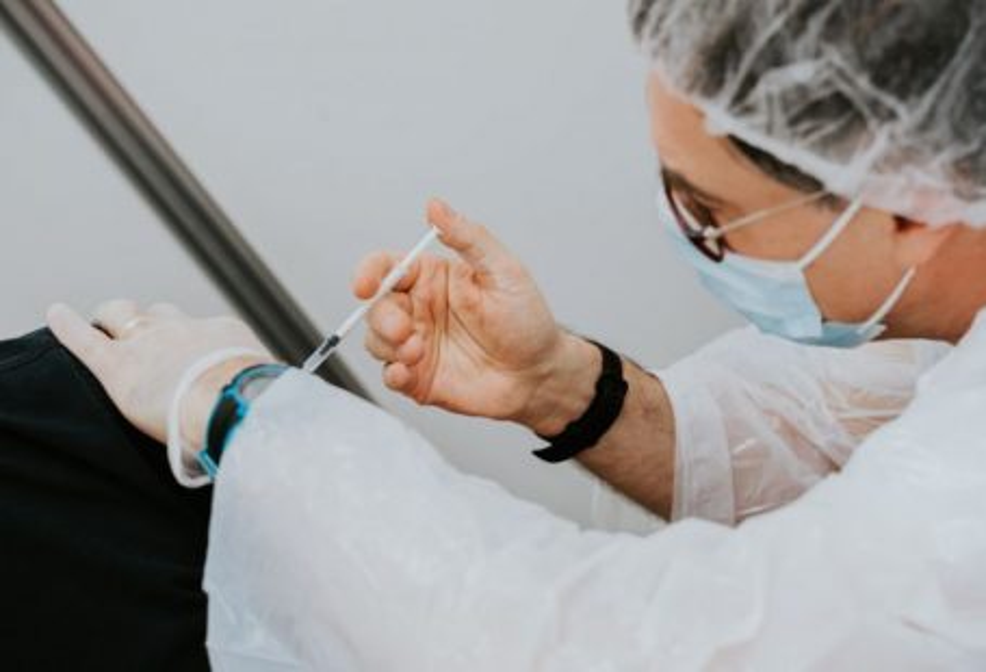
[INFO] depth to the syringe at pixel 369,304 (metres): 0.891
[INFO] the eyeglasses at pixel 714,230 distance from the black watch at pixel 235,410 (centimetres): 29.8
